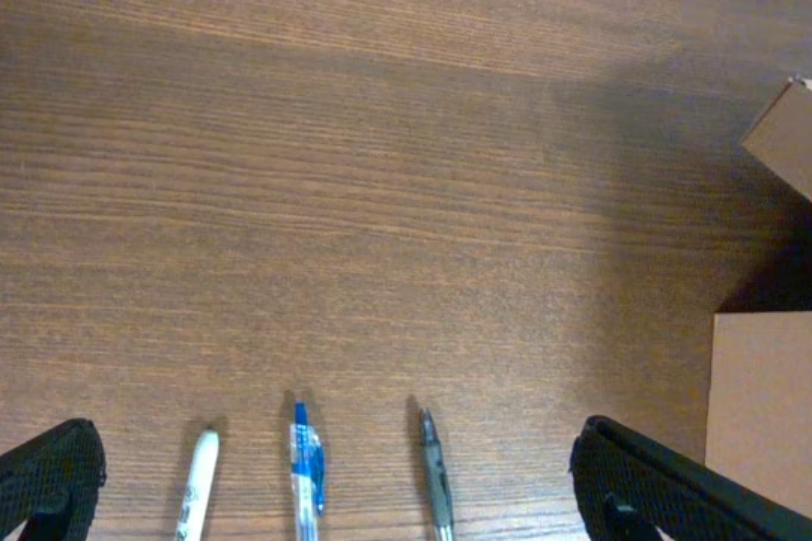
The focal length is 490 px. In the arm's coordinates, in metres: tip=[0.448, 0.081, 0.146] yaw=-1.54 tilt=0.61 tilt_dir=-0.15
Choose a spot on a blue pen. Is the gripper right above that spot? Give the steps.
Blue pen: pixel (306, 442)
Spot straight below the gripper: (304, 381)
Error right in the image ≈ 0.001 m
Error up in the image ≈ -0.029 m
Image right, in the arm's axes = (cos(yaw), sin(yaw)) = (cos(-1.54), sin(-1.54)) = (0.031, -1.000)
Image up, in the arm's axes = (-sin(yaw), cos(yaw)) = (1.000, 0.031)
Move = error right × image right + error up × image up = 0.001 × (0.031, -1.000) + (-0.029) × (1.000, 0.031) = (-0.029, -0.002) m
Goal = tip + move = (0.448, 0.081) + (-0.029, -0.002) = (0.419, 0.079) m
Distance to move = √((-0.029)² + (-0.002)²) = 0.029 m
Lined up (within 0.02 m)? 0.029 ≥ 0.02, so no
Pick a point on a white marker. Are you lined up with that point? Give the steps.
White marker: pixel (205, 450)
Spot straight below the gripper: (304, 381)
Error right in the image ≈ -0.046 m
Error up in the image ≈ -0.033 m
Image right, in the arm's axes = (cos(yaw), sin(yaw)) = (cos(-1.54), sin(-1.54)) = (0.031, -1.000)
Image up, in the arm's axes = (-sin(yaw), cos(yaw)) = (1.000, 0.031)
Move = error right × image right + error up × image up = -0.046 × (0.031, -1.000) + (-0.033) × (1.000, 0.031) = (-0.034, 0.045) m
Goal = tip + move = (0.448, 0.081) + (-0.034, 0.045) = (0.414, 0.126) m
Distance to move = √((-0.034)² + 0.045²) = 0.056 m
Lined up (within 0.02 m)? 0.056 ≥ 0.02, so no
